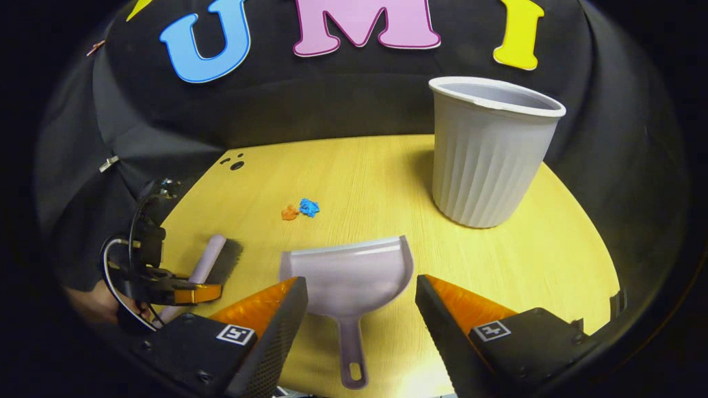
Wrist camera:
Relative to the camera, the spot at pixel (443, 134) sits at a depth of 0.294 meters.
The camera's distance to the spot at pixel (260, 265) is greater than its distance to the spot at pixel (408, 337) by 0.118 meters.
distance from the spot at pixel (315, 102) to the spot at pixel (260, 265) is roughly 0.481 meters
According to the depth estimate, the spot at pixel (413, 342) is 0.211 meters from the camera.
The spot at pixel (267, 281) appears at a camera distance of 0.311 meters.
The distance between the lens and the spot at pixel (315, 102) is 0.543 meters.
